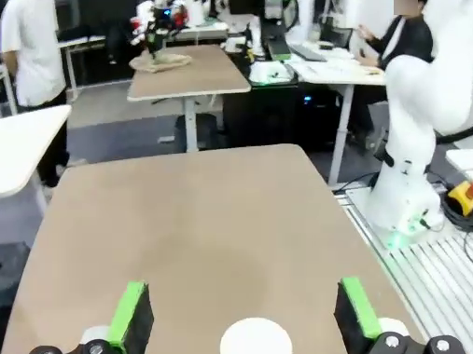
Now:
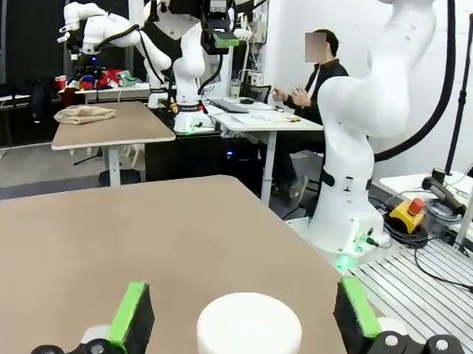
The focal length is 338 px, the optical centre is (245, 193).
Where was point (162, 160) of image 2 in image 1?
[238, 108]
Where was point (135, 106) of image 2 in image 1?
[212, 51]
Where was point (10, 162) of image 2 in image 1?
[87, 101]
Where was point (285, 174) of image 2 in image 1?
[362, 124]
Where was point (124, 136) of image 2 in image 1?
[199, 86]
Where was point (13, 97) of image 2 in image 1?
[88, 39]
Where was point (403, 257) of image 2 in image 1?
[453, 240]
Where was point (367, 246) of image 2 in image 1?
[419, 227]
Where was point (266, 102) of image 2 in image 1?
[347, 46]
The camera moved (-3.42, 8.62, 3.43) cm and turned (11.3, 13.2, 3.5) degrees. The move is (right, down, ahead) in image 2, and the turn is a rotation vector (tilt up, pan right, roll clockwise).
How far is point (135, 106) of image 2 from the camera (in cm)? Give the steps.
Match in image 1: (212, 51)
Lens distortion: too large to triangulate
Depth: about 224.1 cm
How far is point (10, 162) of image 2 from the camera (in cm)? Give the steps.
Match in image 1: (87, 101)
Lens distortion: too large to triangulate
Depth: about 323.5 cm
